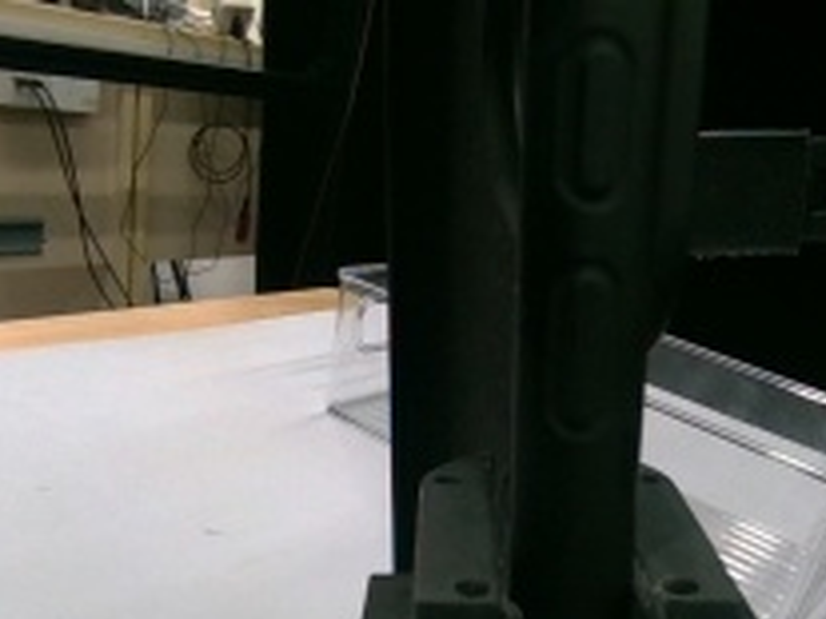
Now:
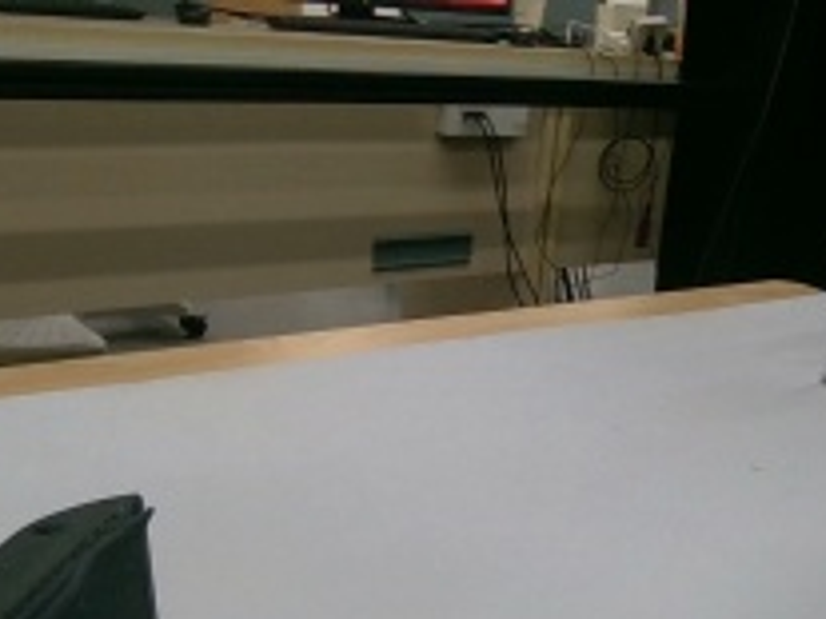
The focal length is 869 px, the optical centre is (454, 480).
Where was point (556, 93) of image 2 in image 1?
[126, 69]
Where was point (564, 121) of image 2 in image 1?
[144, 101]
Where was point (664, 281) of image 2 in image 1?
[262, 280]
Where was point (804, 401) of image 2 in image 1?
[305, 433]
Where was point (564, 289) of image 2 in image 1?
[157, 285]
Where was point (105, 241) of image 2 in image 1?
out of view
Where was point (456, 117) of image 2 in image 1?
[7, 84]
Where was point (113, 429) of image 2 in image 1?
out of view
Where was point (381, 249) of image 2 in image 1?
out of view
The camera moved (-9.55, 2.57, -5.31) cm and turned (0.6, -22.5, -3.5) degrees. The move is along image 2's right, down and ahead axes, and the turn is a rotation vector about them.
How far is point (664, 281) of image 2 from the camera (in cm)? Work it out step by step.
Same point in image 1: (262, 280)
Lens distortion: small
With the camera's turn undone = (262, 280) rotated by (-0.6, 22.5, 3.5) degrees = (620, 290)
Disparity in x = 620 - 664 = -44 px
Pixels from centre = 620 - 454 = 166 px
Depth = (focal length * move right - pixels from centre * move ahead) / disparity = (869 * (-9.55) - 166 * (-5.31)) / (-44) = (-8298.95 - (-881.46)) / (-44) = -7417.49 / (-44) = 168.6 cm
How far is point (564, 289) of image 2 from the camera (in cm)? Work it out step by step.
Same point in image 1: (157, 285)
Lens distortion: small
With the camera's turn undone = (157, 285) rotated by (-0.6, 22.5, 3.5) degrees = (521, 297)
Disparity in x = 521 - 564 = -43 px
Pixels from centre = 521 - 454 = 67 px
Depth = (focal length * move right - pixels from centre * move ahead) / disparity = (869 * (-9.55) - 67 * (-5.31)) / (-43) = (-8298.95 - (-355.77)) / (-43) = -7943.18 / (-43) = 184.7 cm
